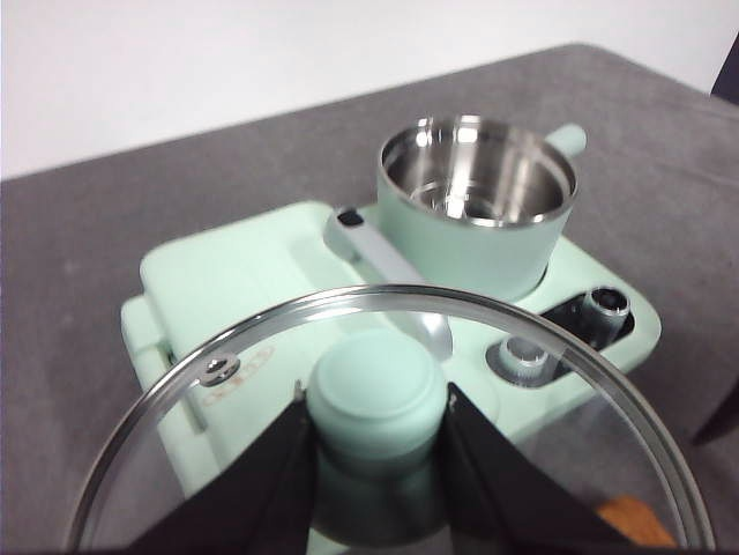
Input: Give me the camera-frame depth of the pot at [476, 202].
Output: Measured from the camera, the pot at [476, 202] is 48.6cm away.
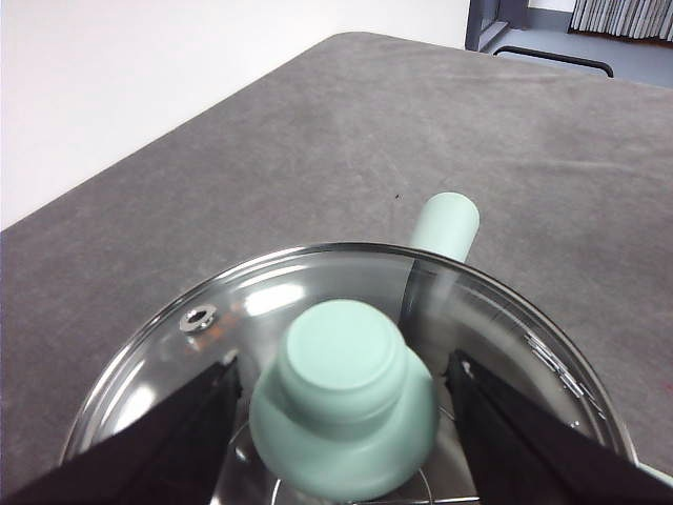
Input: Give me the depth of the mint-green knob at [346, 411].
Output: Measured from the camera, the mint-green knob at [346, 411] is 10.4cm away.
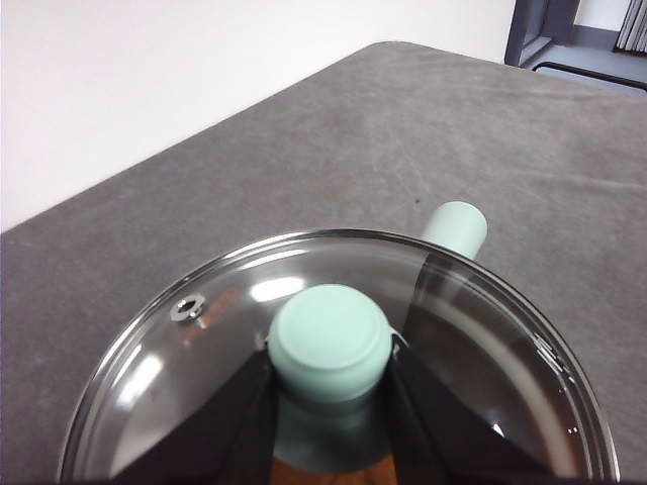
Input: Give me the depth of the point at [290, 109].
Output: Measured from the camera, the point at [290, 109] is 60.5cm away.
